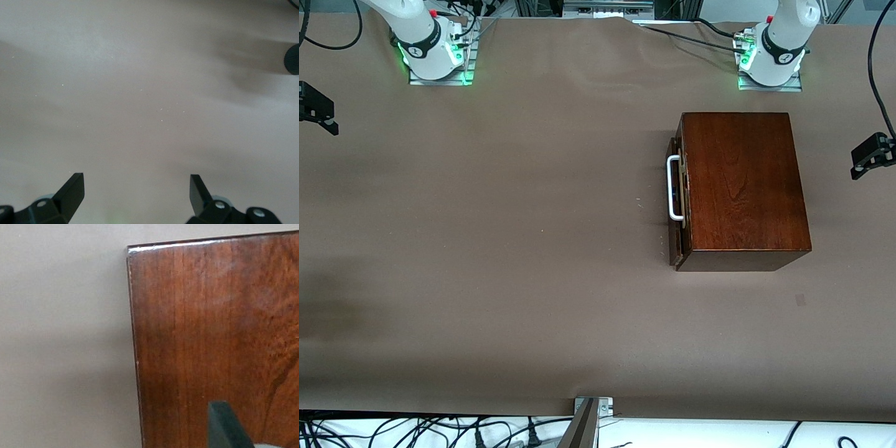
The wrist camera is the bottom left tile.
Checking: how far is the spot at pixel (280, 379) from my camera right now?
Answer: Roughly 0.381 m from the viewpoint.
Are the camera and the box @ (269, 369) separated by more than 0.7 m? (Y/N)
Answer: N
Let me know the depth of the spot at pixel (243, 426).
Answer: That's 0.389 m.
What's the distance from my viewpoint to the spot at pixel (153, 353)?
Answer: About 0.364 m from the camera.
